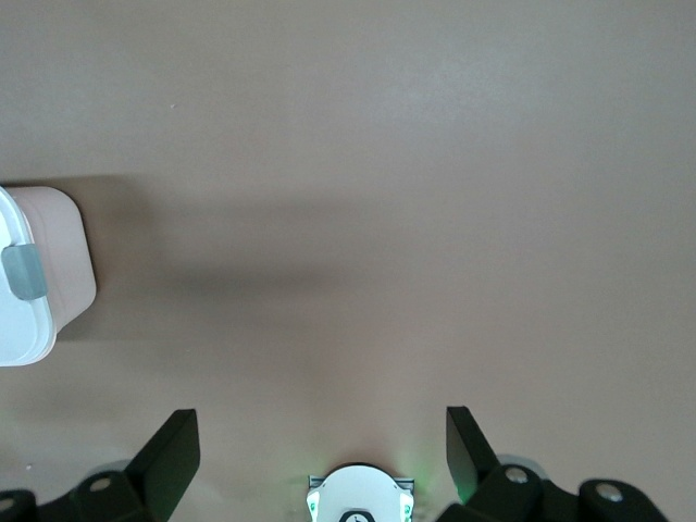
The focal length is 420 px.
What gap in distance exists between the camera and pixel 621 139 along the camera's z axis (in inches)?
21.82

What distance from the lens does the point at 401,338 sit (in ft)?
2.149

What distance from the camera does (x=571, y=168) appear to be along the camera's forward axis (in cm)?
56.8

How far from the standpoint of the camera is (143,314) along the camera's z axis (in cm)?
66.6

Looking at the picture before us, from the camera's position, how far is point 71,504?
9.9cm

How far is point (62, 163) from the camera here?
601mm

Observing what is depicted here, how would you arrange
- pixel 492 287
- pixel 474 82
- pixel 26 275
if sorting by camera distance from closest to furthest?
pixel 26 275, pixel 474 82, pixel 492 287

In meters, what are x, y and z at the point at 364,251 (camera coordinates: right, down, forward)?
(0.021, -0.016, 0.617)

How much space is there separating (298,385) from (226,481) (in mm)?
248

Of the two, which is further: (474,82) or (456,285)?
(456,285)

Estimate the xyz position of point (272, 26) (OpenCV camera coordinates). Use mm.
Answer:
(-100, -303, 536)

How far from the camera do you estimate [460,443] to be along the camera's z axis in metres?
0.129

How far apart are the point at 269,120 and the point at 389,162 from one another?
6.84 inches

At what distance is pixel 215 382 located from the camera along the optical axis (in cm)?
69.5

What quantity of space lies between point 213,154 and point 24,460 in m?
0.679

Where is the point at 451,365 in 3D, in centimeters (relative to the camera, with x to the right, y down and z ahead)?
(16.0, 16.3, 66.4)

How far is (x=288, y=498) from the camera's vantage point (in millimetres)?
760

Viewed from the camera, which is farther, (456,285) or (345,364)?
(345,364)

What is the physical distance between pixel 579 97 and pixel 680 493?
2.240ft

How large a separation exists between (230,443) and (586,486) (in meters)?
0.735

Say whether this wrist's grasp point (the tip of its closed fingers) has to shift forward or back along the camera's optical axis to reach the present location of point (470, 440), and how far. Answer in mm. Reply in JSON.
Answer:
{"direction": "back", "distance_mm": 40}

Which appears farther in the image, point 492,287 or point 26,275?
point 492,287

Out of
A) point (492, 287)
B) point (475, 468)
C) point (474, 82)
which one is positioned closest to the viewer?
point (475, 468)

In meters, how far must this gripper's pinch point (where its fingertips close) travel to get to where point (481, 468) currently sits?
0.068

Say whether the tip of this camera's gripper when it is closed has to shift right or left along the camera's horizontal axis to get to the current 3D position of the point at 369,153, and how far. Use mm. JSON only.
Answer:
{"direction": "right", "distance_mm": 36}

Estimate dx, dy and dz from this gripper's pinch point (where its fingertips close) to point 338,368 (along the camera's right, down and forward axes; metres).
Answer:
(-0.008, 0.109, 0.512)

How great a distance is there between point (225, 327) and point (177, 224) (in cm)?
17.5
